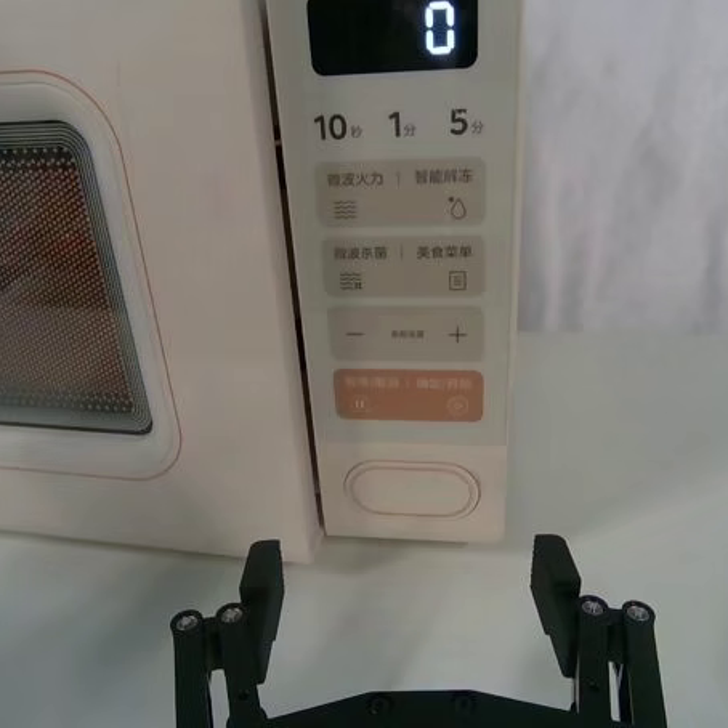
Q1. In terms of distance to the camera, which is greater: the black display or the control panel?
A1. the control panel

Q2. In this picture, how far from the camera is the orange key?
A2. approximately 24.7 cm

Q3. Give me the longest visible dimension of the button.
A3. approximately 5.7 cm

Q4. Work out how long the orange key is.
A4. approximately 5.9 cm

